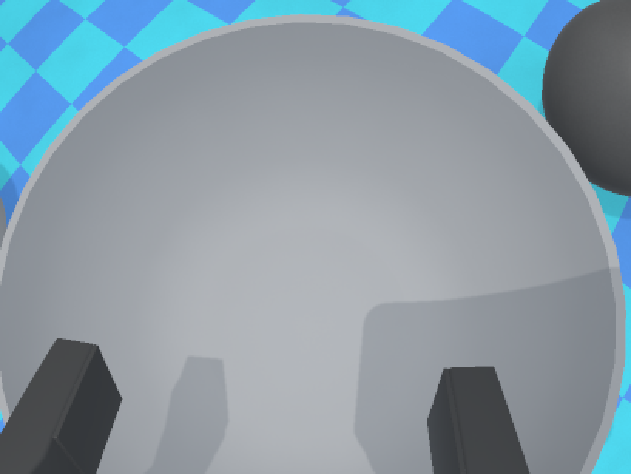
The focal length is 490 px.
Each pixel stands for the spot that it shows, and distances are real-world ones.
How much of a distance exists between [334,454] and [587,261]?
9.3 cm

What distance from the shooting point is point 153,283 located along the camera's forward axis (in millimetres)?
156

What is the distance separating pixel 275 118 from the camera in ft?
0.500

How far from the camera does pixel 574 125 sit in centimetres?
12.6

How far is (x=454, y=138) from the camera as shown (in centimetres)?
13.8

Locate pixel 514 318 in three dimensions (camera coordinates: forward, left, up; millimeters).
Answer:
(132, -57, -25)

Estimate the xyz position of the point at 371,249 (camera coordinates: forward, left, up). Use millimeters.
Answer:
(159, -18, -4)

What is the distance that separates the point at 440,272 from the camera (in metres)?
0.152

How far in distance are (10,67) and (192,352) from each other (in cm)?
17.2

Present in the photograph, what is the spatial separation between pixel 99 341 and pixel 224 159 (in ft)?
0.236

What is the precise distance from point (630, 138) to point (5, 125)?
247 millimetres

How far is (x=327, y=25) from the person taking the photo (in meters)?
0.127

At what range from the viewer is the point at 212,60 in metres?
0.135

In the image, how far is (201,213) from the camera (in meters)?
0.161
